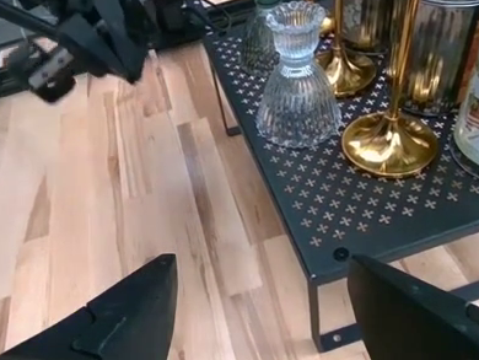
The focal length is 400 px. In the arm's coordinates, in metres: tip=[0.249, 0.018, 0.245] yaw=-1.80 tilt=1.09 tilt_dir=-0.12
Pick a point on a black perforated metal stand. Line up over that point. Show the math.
Black perforated metal stand: pixel (385, 200)
Spot straight below the gripper: below the image
Offset right in the image ≈ 0.068 m
Offset up in the image ≈ 0.119 m
Image right, in the arm's axes = (cos(yaw), sin(yaw)) = (cos(-1.80), sin(-1.80)) = (-0.227, -0.974)
Image up, in the arm's axes = (-sin(yaw), cos(yaw)) = (0.974, -0.227)
Move = offset right · image right + offset up · image up = 0.068 · (-0.227, -0.974) + 0.119 · (0.974, -0.227) = (0.100, -0.093) m
New position = tip + move = (0.249, 0.018) + (0.100, -0.093) = (0.349, -0.075) m
Distance to move = √(0.100² + (-0.093)²) = 0.137 m
Lined up before the move (within 0.02 m)? 0.137 ≥ 0.02, so no
